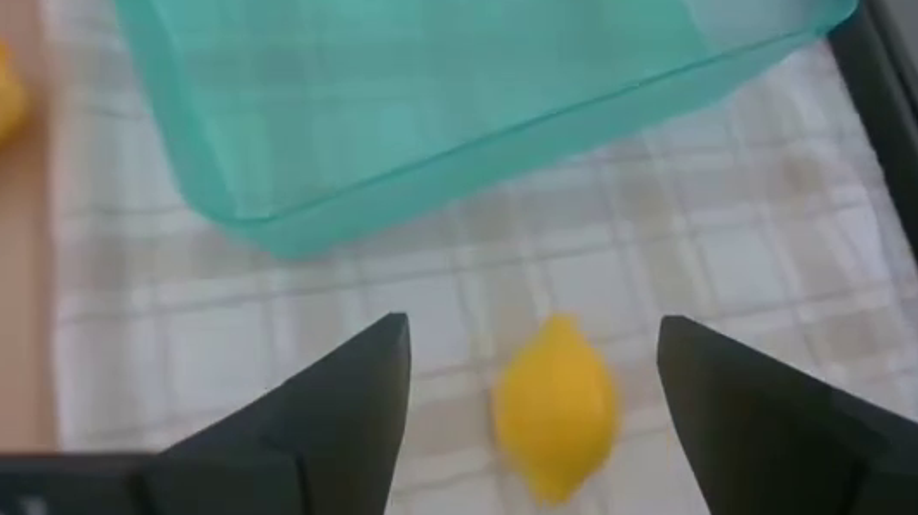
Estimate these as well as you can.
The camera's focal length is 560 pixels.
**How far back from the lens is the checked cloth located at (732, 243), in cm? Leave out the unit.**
25.1

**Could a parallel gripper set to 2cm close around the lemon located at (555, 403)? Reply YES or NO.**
NO.

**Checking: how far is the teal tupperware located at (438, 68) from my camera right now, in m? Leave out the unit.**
0.246

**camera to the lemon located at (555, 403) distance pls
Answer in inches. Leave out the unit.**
6.9

